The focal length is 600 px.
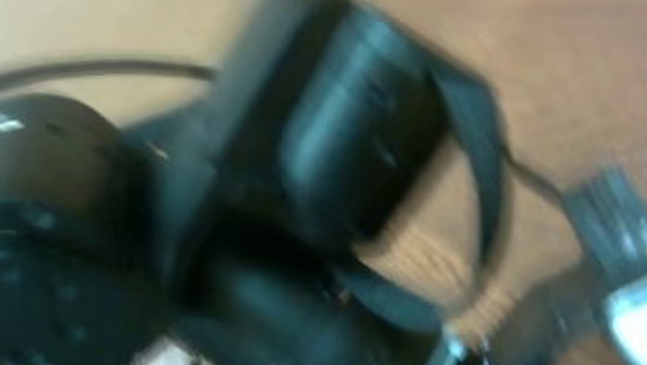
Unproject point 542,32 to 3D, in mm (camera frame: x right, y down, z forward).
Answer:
(163, -111, 472)

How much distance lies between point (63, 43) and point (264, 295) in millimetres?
656

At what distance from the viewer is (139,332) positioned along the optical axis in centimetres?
14.7

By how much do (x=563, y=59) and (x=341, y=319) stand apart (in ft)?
1.104

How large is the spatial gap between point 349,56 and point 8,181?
85 mm

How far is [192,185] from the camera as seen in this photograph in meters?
0.152

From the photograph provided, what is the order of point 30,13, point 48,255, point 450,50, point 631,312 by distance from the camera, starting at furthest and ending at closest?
point 30,13
point 450,50
point 631,312
point 48,255

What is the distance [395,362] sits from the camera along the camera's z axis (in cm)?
17.0

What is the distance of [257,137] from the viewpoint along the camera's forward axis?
0.499 ft

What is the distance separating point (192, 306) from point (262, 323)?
0.072 feet

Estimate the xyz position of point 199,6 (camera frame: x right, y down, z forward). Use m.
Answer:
(-0.159, -0.223, 0.772)

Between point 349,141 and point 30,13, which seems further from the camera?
point 30,13

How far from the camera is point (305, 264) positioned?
0.594 feet

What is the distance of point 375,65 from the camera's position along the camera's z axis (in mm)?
145

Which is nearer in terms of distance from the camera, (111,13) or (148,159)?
(148,159)

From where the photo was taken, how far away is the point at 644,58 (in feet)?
1.283

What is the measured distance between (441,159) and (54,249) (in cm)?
10.0

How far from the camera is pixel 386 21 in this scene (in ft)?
0.481

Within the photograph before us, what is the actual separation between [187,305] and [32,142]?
63mm

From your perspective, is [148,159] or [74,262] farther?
[148,159]

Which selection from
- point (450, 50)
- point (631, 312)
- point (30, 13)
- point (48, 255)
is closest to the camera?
point (48, 255)

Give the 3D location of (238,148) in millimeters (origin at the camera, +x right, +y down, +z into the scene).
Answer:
(-22, -8, 152)

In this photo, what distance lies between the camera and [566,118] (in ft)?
1.345
